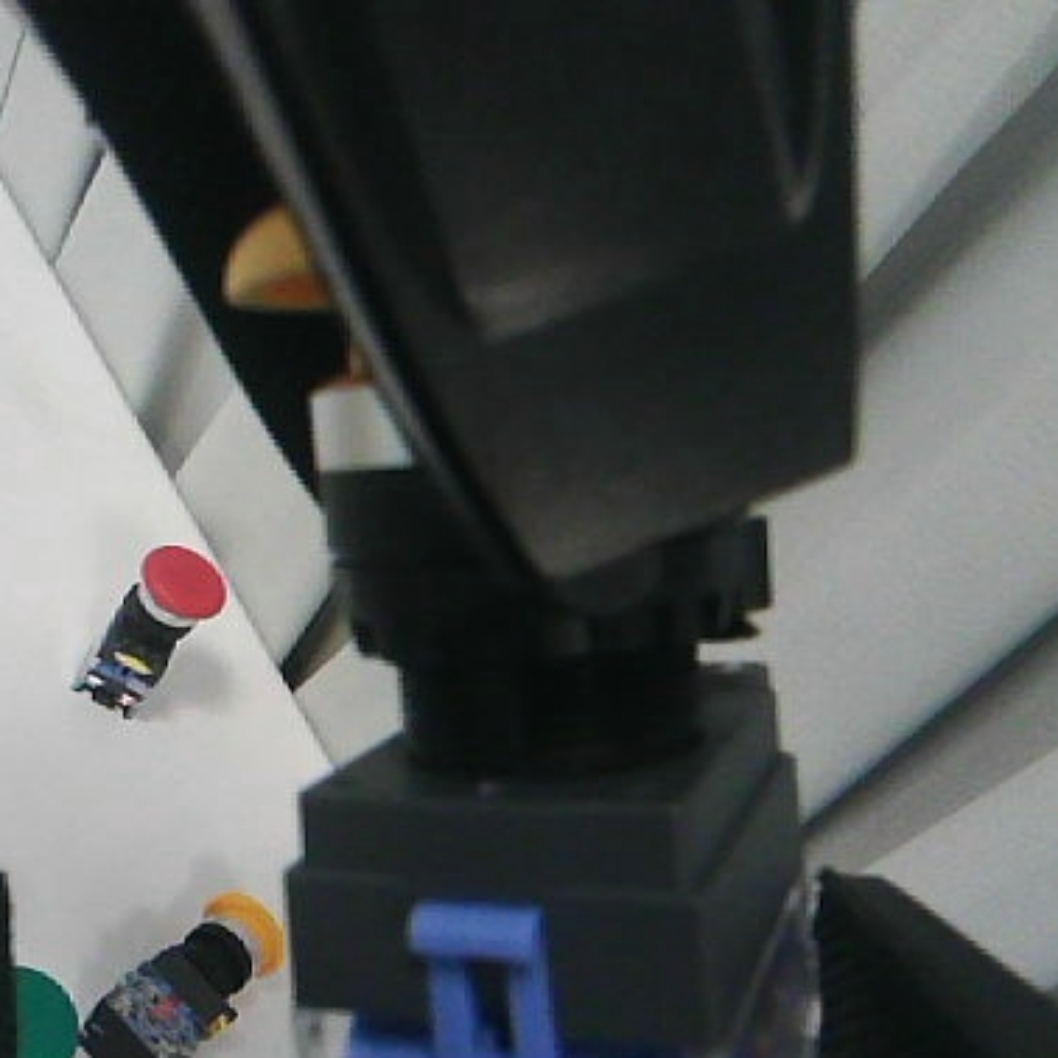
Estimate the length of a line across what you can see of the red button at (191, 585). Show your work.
Actual span ≈ 3.8 cm
Opposite edges: (141, 568), (226, 597)
Apparent span = √((226 − 141)² + (597 − 568)²) = 90 px
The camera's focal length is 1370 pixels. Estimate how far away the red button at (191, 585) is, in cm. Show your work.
Distance from the camera = focal length × actual span ÷ apparent span = 1370 × 3.8 ÷ 90 = 57.8 cm
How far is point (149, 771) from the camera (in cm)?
61.0
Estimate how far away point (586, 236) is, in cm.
6.9
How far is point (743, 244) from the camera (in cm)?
7.1
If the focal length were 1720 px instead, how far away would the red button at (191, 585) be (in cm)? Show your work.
Distance from the camera = focal length × actual span ÷ apparent span = 1720 × 3.8 ÷ 90 = 72.6 cm
